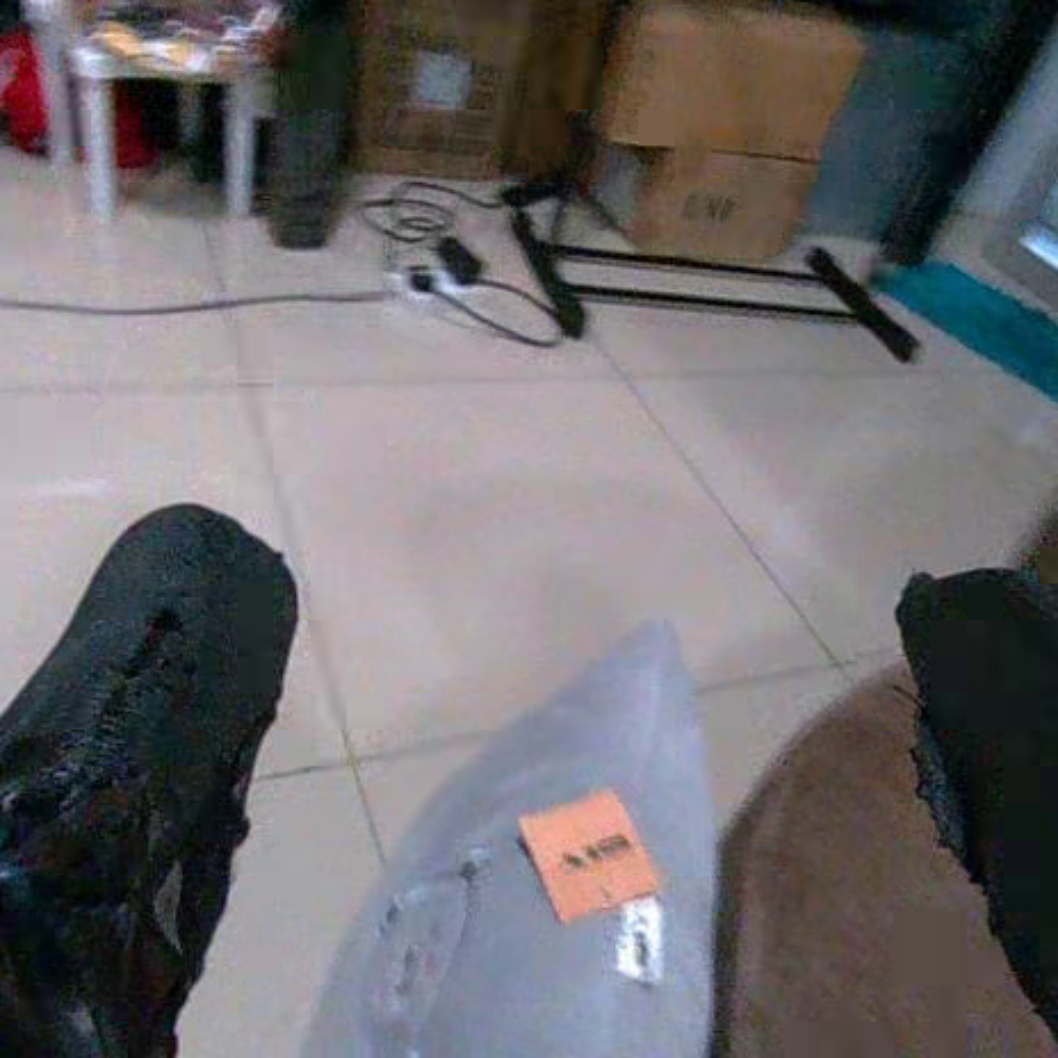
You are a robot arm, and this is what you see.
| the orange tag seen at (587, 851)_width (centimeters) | 4.3 |
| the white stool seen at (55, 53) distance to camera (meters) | 1.320 |
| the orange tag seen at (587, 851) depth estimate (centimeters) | 37.2 |
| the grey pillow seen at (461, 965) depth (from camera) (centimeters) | 35.6 |
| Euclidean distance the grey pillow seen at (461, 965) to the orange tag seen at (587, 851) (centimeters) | 6.4 |
